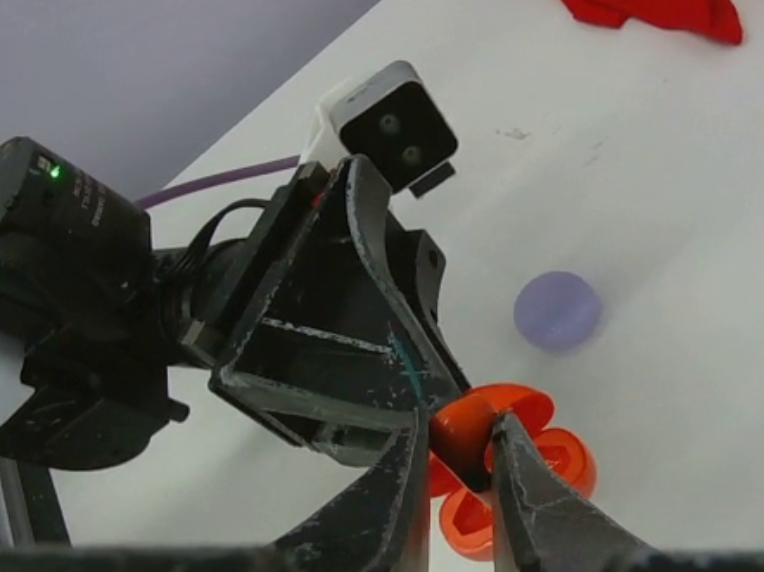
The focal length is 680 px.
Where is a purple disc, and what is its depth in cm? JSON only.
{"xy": [559, 308], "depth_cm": 39.0}
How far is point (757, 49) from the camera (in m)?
0.446
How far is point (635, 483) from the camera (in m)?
0.342
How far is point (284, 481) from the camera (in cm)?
42.3
